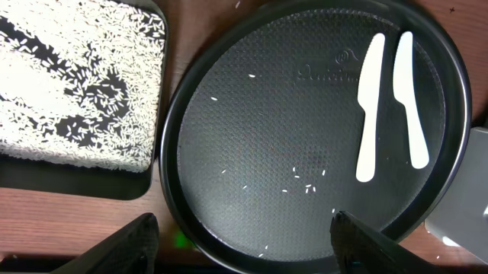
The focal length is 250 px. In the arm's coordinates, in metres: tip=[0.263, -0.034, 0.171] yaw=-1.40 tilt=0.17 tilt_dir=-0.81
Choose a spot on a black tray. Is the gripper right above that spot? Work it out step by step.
Black tray: pixel (26, 174)
Where the gripper would land: (220, 110)
Offset right in the image ~ -0.195 m
Offset up in the image ~ -0.059 m
Image right, in the arm's axes = (cos(yaw), sin(yaw)) = (cos(-1.40), sin(-1.40)) = (0.170, -0.985)
Image up, in the arm's axes = (-sin(yaw), cos(yaw)) = (0.985, 0.170)
Move = offset right * image right + offset up * image up = -0.195 * (0.170, -0.985) + (-0.059) * (0.985, 0.170) = (-0.091, 0.182) m
Goal = tip + move = (0.263, -0.034) + (-0.091, 0.182) = (0.172, 0.148) m
Distance to move = sqrt((-0.091)**2 + 0.182**2) = 0.203 m
Lined up (within 0.02 m)? 0.203 >= 0.02, so no
